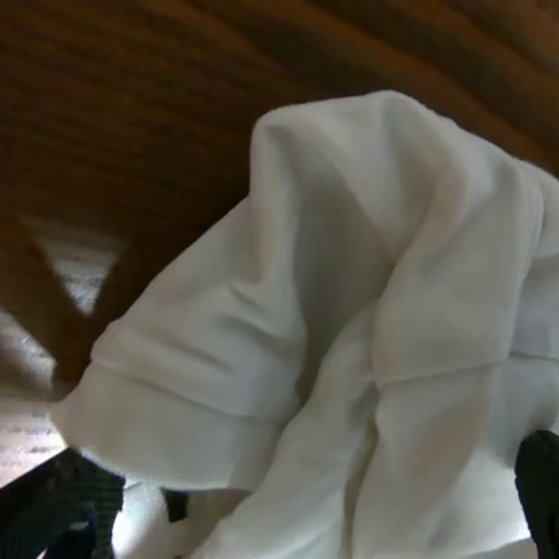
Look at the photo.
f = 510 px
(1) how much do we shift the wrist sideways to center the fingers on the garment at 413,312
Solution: Right by 1.6 centimeters
